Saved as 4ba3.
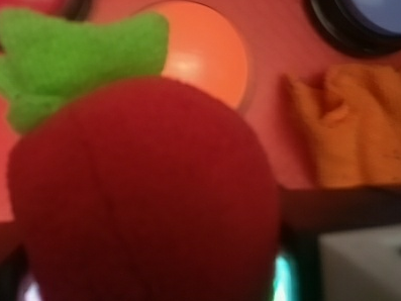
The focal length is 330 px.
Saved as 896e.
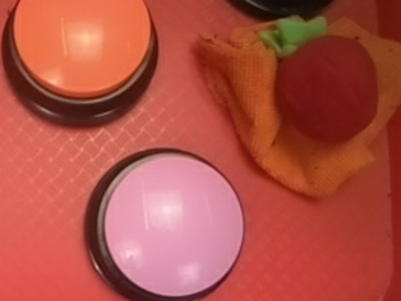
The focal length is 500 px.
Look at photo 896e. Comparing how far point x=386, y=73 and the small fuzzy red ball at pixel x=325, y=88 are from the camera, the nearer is the small fuzzy red ball at pixel x=325, y=88.
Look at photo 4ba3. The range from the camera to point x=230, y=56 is 18.0 centimetres.
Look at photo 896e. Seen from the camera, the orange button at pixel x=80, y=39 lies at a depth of 26.3 centimetres.
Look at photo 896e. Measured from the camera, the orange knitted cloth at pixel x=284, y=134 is 29.6 centimetres away.
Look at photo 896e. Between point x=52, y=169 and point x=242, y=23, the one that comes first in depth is point x=52, y=169.
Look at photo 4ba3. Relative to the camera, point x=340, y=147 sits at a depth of 19.7 centimetres.
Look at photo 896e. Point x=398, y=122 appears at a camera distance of 33.7 centimetres.
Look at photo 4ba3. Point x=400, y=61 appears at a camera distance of 23.6 centimetres.
